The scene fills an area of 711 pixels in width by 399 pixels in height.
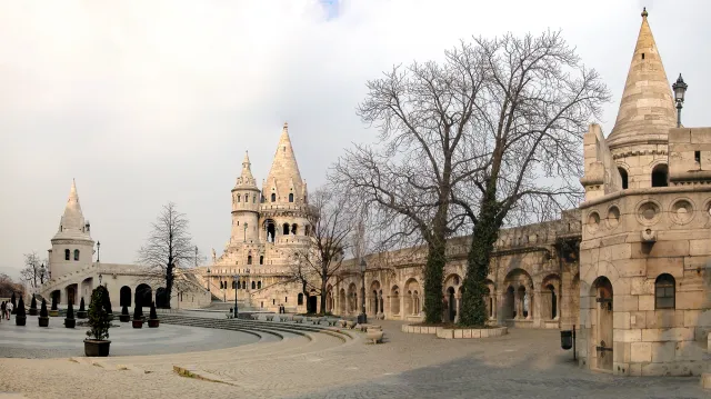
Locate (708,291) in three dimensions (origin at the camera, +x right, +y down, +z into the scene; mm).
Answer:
(6186, 1617, 12289)

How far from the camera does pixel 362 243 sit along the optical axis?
153ft

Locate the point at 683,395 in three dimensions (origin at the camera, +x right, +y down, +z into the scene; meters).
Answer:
(4.82, 2.87, 10.28)

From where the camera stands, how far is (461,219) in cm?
2539

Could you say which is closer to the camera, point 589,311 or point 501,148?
point 589,311

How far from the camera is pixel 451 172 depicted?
25.7 metres

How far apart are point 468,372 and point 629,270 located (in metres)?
3.63

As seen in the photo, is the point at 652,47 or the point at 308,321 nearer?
the point at 652,47

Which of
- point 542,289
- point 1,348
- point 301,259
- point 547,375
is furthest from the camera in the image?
point 301,259

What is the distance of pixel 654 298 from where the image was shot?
1245 centimetres

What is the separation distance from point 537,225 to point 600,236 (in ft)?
53.9

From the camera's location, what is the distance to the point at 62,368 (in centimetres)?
1523

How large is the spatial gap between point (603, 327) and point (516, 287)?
1804 cm

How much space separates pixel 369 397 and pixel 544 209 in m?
14.9

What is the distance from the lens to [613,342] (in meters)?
12.7

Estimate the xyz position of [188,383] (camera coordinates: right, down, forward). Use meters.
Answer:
(-2.98, 3.29, 12.49)

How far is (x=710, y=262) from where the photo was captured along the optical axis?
483 inches

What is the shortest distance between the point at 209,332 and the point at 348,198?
38.7 feet

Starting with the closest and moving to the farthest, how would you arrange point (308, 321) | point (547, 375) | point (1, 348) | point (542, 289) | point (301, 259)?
1. point (547, 375)
2. point (1, 348)
3. point (542, 289)
4. point (308, 321)
5. point (301, 259)

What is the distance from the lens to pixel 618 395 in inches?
416

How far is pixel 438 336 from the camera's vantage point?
23.7 m

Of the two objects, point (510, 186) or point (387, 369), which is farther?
point (510, 186)

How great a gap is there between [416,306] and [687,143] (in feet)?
92.3
